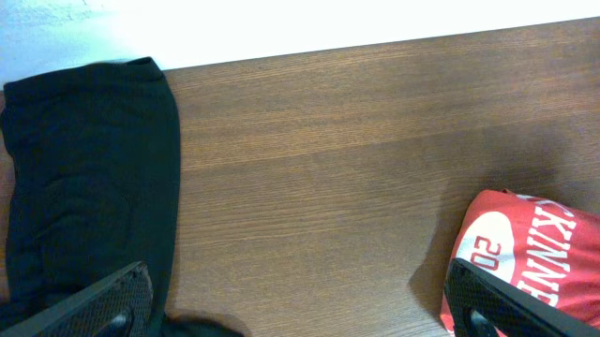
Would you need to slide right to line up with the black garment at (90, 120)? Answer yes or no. no
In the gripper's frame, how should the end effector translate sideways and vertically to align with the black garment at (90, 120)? left 28.1 cm, then down 4.6 cm
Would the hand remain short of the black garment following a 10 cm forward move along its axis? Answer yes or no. yes
